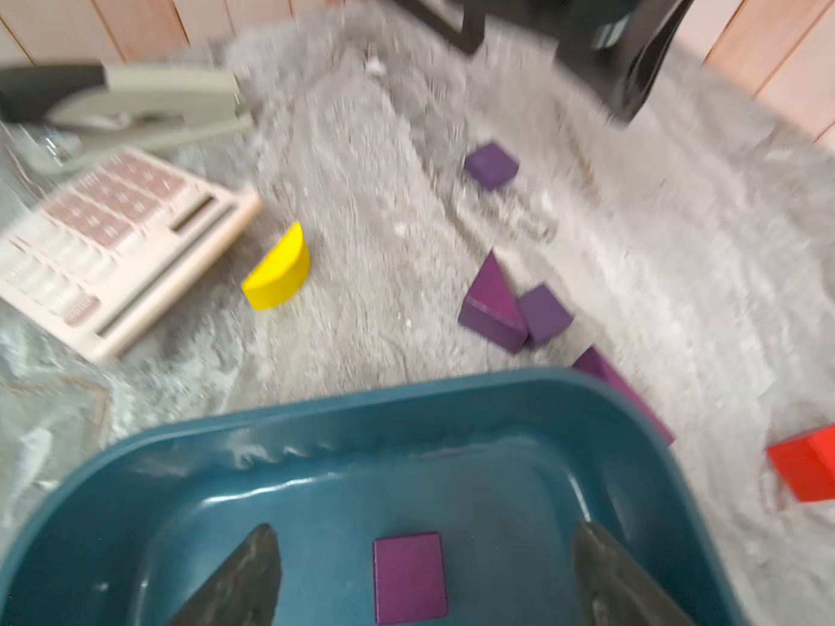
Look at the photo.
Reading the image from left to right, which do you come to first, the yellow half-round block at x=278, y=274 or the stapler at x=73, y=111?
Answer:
The stapler
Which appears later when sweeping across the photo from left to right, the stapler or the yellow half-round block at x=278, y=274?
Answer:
The yellow half-round block
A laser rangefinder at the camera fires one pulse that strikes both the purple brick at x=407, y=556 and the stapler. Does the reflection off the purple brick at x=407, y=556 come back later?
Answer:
No
